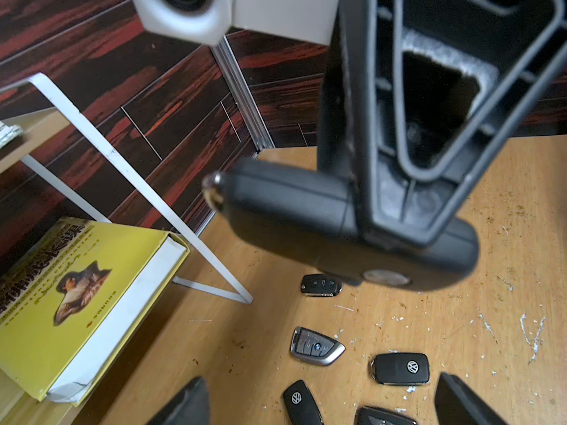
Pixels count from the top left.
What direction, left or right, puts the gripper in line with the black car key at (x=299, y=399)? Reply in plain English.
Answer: Left, no doubt.
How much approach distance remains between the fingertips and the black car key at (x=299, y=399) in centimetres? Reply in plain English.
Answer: Still 15.2 cm.
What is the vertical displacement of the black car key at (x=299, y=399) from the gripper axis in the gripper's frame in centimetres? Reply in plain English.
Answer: That's 23.5 cm down, gripper frame.
